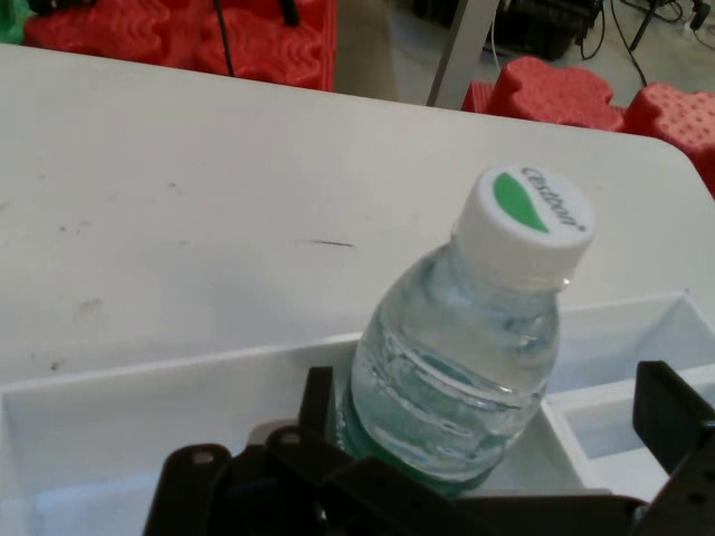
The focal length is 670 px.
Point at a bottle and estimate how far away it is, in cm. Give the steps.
Position in the image: (464, 356)
Edges: (392, 286), (554, 360)
Size in the image = √((554 - 392)² + (360 - 286)²) = 178 px
Actual size ≈ 5.2 cm
Depth = focal length · actual size / size in the image = 670 · 5.2 / 178 = 19.6 cm
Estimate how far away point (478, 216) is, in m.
0.17
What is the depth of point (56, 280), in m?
0.36
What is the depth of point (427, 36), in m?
1.74
